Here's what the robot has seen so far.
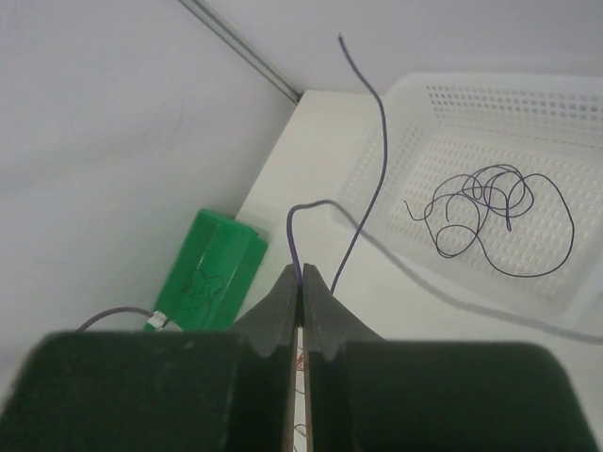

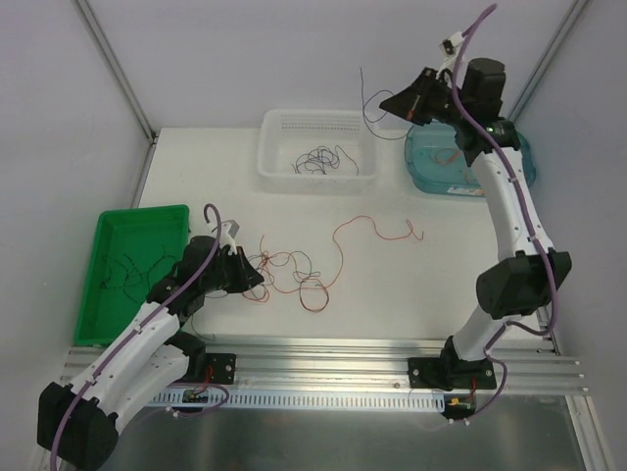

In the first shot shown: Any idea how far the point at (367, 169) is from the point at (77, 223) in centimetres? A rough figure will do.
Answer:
approximately 61 cm
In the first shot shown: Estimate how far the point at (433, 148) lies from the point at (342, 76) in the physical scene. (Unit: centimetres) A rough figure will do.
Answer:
approximately 27 cm
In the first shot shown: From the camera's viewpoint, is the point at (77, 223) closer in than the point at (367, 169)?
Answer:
no
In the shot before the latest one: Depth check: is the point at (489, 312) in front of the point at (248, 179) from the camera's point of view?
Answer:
yes
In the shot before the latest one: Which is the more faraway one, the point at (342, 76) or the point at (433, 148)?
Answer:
the point at (342, 76)
